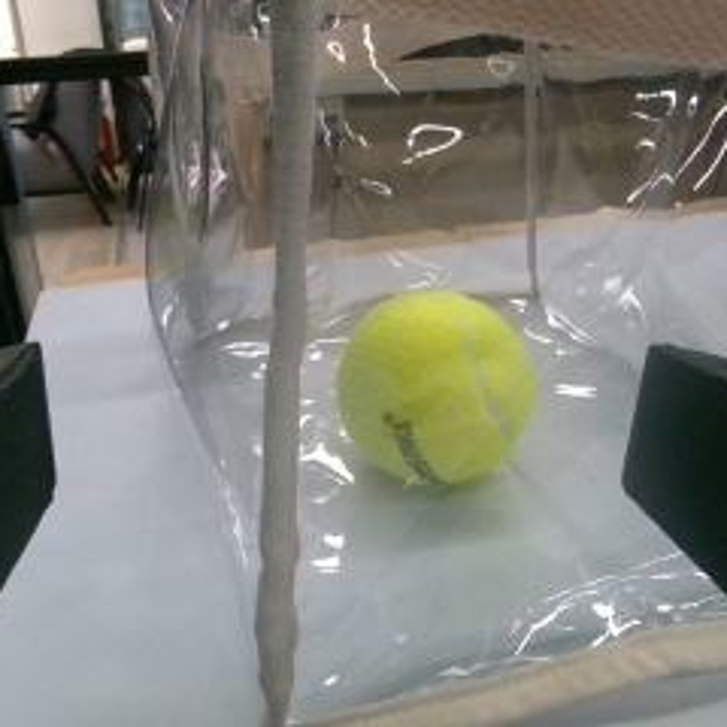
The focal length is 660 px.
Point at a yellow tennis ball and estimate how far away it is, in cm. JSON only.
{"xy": [437, 389], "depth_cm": 22.1}
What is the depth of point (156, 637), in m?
0.19
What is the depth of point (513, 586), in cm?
19.8
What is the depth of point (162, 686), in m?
0.18
